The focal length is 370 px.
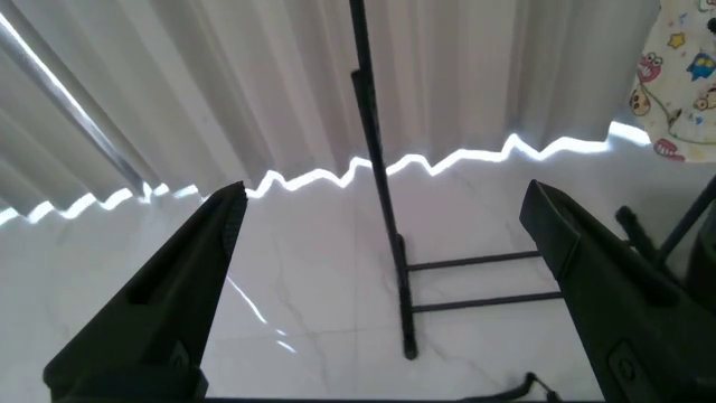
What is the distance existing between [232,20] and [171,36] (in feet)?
0.61

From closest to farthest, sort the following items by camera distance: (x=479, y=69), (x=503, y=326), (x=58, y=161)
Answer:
(x=503, y=326), (x=479, y=69), (x=58, y=161)

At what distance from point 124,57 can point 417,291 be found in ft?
3.78

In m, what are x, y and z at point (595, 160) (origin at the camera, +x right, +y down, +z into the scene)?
(0.853, -0.157, 1.273)

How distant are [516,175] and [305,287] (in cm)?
83.2

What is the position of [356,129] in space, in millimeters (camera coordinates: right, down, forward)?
(6, -282, 1361)

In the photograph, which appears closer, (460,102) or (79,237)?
(460,102)

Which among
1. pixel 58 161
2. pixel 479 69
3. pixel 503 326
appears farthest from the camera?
pixel 58 161

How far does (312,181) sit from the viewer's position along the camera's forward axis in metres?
1.44

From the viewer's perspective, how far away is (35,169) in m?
1.48

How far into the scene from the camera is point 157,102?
1.24 meters

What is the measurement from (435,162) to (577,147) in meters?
0.52

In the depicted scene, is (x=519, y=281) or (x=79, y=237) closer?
(x=519, y=281)

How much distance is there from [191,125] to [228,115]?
0.492 feet

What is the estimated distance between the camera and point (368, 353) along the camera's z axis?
0.99 m

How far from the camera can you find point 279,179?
1485 millimetres

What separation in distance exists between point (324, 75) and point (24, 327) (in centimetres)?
134.6

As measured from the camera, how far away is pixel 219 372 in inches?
40.78

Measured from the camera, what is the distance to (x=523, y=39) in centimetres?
109.4

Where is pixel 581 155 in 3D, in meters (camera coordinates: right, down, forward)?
(0.818, -0.180, 1.301)

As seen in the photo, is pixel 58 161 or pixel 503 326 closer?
pixel 503 326

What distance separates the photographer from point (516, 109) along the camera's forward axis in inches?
50.86

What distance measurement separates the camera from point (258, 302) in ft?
3.79
